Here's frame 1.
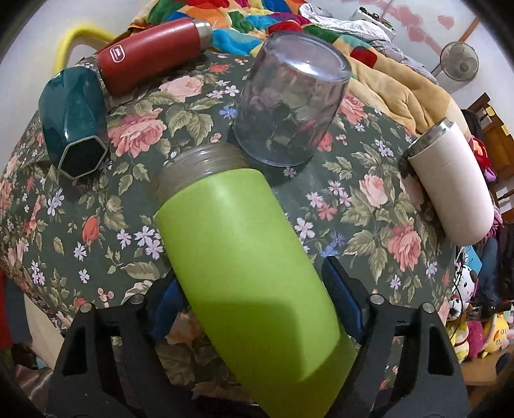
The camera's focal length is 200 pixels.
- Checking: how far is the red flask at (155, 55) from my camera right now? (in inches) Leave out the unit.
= 5.0
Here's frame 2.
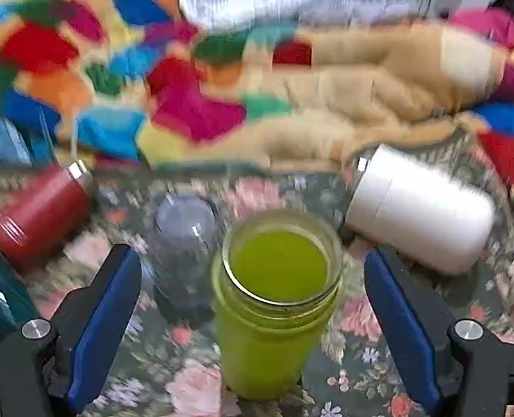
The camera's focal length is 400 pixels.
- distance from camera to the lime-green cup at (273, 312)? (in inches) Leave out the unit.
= 6.3
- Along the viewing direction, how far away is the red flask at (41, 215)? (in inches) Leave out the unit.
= 13.0
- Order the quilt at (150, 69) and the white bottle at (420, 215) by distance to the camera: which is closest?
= white bottle
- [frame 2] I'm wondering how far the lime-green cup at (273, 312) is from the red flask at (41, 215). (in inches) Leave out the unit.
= 10.6
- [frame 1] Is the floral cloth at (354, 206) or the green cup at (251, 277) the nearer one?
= green cup
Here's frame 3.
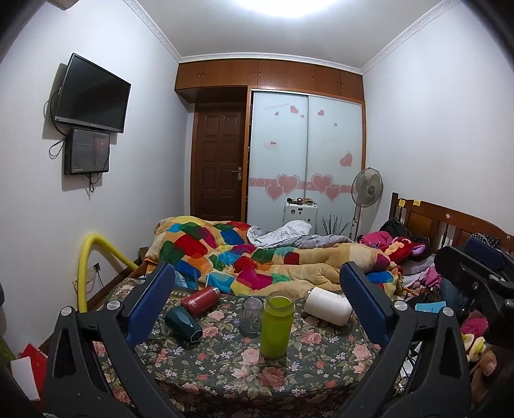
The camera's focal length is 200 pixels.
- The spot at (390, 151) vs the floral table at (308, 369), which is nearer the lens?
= floral table at (308, 369)
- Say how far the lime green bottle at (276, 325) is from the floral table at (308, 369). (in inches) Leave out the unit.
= 6.2
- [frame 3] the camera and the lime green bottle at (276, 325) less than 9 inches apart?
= no
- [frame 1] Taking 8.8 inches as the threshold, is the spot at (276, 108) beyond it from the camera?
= no
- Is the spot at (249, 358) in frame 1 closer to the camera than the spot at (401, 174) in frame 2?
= yes
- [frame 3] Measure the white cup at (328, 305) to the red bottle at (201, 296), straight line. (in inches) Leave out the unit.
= 13.8
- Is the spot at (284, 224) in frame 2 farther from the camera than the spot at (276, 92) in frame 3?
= no
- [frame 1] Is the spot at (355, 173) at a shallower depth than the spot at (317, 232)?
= no
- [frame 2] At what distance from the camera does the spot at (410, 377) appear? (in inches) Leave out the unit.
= 3.3
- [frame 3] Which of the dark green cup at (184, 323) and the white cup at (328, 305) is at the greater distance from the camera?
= white cup
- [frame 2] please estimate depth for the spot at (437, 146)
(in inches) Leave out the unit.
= 23.3
